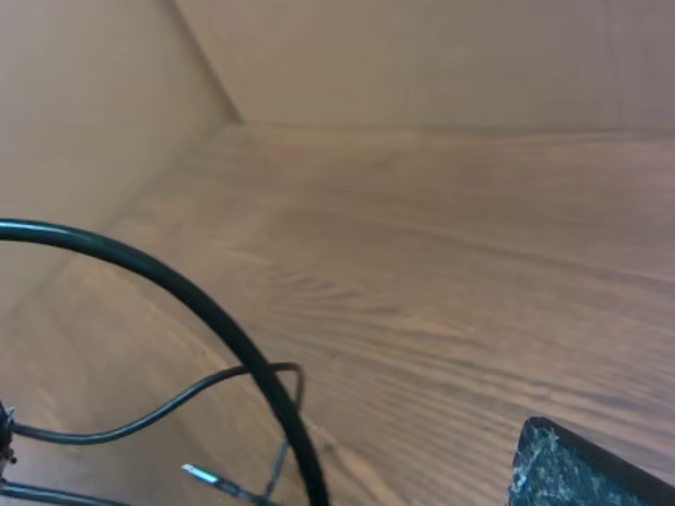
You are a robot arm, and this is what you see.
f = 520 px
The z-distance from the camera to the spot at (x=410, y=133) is 67 cm.
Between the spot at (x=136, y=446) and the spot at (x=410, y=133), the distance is 48 cm.
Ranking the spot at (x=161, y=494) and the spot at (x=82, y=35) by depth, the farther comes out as the spot at (x=82, y=35).
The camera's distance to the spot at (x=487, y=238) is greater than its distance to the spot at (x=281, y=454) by 8 cm.
